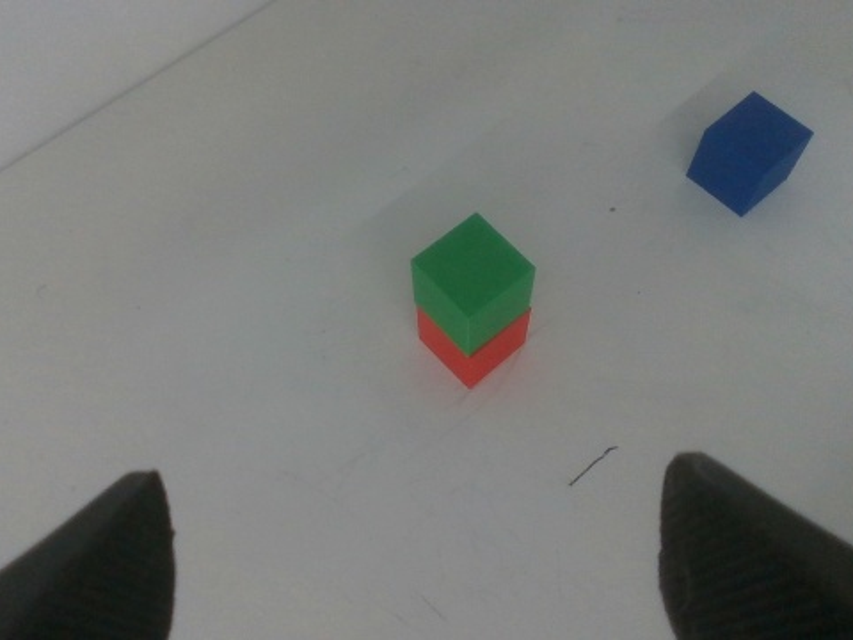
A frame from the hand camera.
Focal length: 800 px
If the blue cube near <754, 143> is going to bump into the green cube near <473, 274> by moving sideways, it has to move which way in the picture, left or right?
Left.

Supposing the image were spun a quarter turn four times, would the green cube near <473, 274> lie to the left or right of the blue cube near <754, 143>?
Left.

